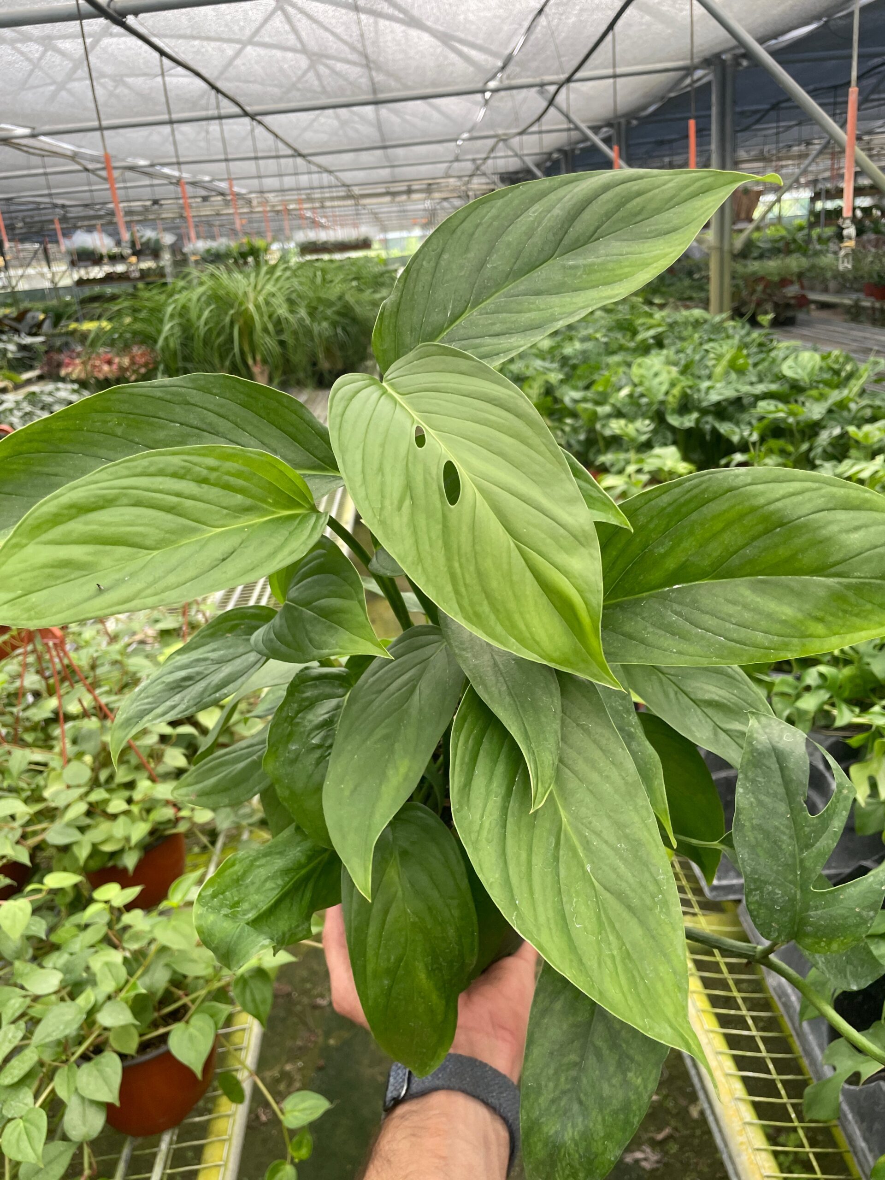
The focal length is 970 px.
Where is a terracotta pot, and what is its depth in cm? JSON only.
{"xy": [158, 1093], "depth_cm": 107.4}
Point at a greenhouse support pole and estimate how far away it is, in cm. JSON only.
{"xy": [726, 165], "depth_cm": 402.1}
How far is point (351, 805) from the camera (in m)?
0.668
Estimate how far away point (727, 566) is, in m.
0.669
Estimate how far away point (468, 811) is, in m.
0.628
